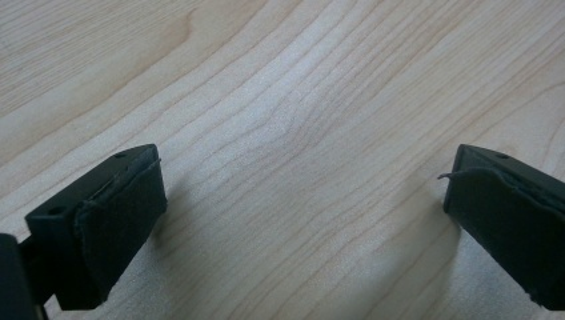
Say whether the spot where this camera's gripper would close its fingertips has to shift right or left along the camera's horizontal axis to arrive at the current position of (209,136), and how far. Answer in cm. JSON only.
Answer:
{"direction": "left", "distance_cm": 3.7}

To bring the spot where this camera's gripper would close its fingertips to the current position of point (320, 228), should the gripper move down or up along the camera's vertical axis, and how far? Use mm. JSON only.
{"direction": "down", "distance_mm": 21}

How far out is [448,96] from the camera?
114 millimetres

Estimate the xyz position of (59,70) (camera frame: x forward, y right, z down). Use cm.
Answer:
(12.0, -9.3, -3.8)

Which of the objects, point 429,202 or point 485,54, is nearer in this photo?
point 429,202

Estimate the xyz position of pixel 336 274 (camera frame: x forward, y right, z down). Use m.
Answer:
(0.090, 0.017, 0.035)

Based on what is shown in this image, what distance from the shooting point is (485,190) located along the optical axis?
7.1 centimetres

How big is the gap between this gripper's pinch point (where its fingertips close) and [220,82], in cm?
4.9

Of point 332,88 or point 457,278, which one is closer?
point 457,278

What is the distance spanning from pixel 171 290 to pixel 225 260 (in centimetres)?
1.8

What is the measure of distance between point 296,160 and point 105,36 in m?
0.102

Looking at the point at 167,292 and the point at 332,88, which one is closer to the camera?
the point at 167,292

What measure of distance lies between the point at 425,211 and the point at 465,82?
0.059 m

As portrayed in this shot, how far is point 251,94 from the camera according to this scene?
0.378 ft

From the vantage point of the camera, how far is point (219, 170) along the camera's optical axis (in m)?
0.103

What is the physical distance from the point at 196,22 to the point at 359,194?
4.07 inches

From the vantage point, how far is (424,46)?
0.124m

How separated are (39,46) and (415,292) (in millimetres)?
175

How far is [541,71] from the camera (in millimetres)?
119

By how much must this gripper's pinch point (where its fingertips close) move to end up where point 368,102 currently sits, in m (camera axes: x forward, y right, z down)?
(0.002, 0.024, -0.025)

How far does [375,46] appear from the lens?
0.409 feet

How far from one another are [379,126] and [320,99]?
2.5 centimetres

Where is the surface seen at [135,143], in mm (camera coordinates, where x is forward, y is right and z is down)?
(107, -55, -6)

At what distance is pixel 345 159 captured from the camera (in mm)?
104

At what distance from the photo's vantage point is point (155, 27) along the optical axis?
0.129m
